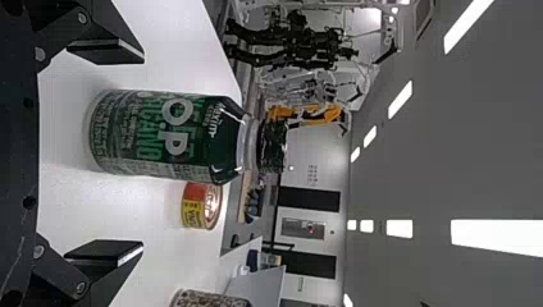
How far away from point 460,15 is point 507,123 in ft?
6.34

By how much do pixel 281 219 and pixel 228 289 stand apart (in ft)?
31.84

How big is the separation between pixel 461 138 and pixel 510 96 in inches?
31.69

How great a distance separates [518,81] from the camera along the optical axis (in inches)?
97.66

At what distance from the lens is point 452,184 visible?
3.37 metres

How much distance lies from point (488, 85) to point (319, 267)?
8777 millimetres

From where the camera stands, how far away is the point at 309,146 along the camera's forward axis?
1090.8cm

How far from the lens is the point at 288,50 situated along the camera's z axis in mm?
2769

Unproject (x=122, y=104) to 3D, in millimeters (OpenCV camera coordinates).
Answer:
(-104, -34, 192)

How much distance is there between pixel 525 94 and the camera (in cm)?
237.1

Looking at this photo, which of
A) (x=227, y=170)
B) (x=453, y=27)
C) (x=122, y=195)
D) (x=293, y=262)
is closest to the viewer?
(x=227, y=170)

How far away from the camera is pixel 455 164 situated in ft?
11.01

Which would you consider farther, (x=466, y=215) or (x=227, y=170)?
(x=466, y=215)

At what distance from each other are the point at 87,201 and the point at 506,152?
3.25m

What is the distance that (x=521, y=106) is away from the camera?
2397 millimetres

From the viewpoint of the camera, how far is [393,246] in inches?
205.10

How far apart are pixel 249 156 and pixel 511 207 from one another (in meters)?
3.05

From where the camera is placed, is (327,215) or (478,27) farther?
(327,215)

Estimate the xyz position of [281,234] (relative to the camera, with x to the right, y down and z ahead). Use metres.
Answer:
(0.349, 3.117, 10.478)

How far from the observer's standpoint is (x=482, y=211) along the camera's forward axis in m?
2.75

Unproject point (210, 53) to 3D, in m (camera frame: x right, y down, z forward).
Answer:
(-0.093, -0.152, 0.420)

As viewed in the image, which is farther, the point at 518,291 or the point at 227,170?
the point at 518,291

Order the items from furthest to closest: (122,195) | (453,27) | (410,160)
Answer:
(410,160) > (453,27) > (122,195)
